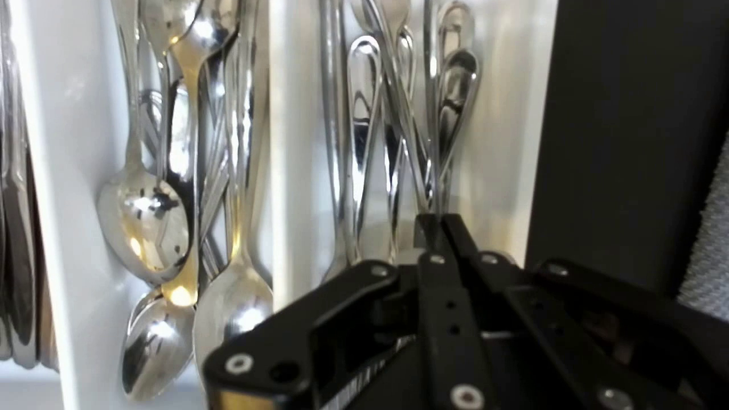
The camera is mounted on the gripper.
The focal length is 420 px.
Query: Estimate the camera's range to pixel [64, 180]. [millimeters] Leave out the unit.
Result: 170
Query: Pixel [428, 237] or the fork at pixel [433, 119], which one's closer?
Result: pixel [428, 237]
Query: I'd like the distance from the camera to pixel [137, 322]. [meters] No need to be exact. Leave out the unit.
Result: 0.21
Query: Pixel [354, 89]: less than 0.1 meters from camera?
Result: No
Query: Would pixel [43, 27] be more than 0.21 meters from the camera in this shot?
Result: No
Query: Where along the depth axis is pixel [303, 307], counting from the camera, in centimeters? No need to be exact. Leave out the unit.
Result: 10
